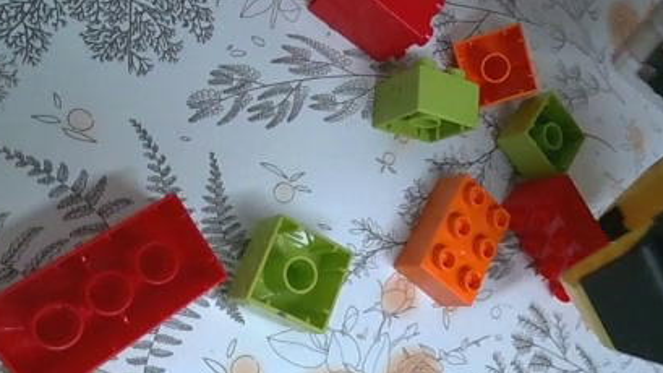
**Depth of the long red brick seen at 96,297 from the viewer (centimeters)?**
18.0 centimeters from the camera.

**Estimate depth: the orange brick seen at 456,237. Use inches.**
Close to 10.3 inches.

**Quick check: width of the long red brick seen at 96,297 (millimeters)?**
About 32 millimeters.

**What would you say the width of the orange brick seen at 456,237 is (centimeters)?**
I'd estimate 3.7 centimeters.

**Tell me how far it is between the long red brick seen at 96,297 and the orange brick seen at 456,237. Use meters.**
approx 0.138 meters

